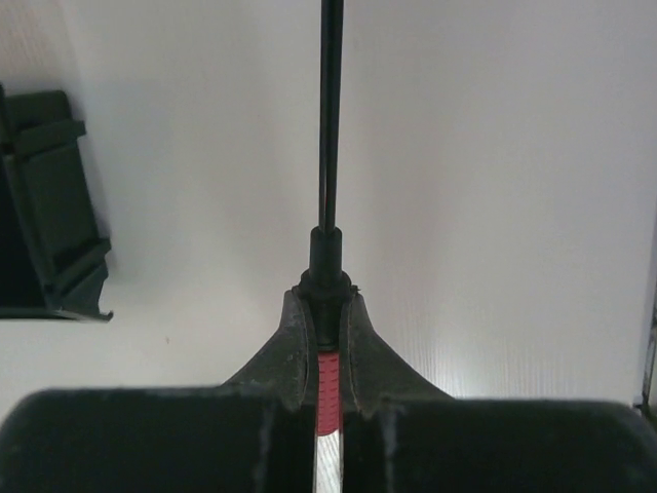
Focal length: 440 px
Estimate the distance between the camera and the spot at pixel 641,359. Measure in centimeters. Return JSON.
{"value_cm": 40.1}
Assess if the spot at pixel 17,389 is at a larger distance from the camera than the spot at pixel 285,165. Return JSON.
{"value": true}
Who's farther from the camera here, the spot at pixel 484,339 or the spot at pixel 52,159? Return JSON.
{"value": "spot at pixel 484,339"}
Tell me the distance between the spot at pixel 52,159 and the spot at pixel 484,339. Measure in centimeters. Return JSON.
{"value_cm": 35.7}
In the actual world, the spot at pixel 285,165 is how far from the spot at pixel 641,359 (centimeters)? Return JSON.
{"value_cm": 36.8}
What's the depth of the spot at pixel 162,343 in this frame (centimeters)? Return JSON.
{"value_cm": 39.6}
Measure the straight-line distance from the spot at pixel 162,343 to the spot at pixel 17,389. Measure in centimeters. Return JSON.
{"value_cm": 15.9}
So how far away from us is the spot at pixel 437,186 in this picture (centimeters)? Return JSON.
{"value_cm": 32.9}
